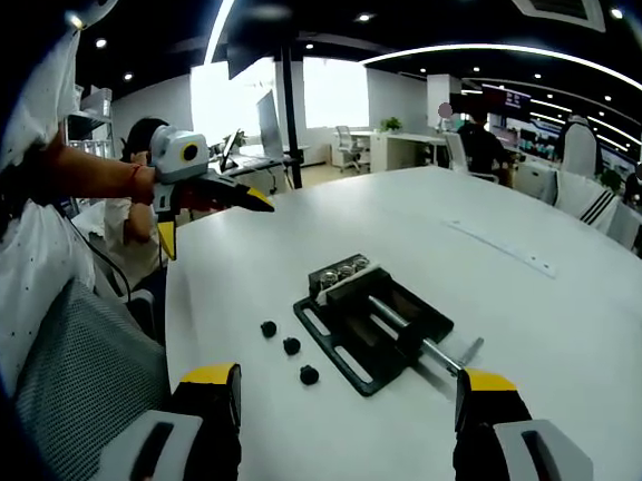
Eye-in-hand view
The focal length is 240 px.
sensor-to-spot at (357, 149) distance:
4238 mm.
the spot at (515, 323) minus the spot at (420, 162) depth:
-3838 mm.
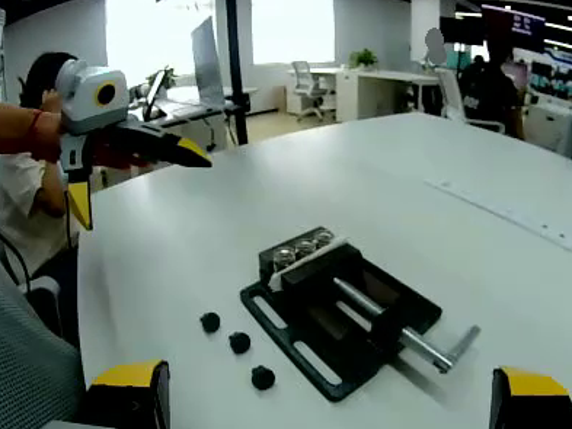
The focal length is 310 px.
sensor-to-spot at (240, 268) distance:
353 mm.
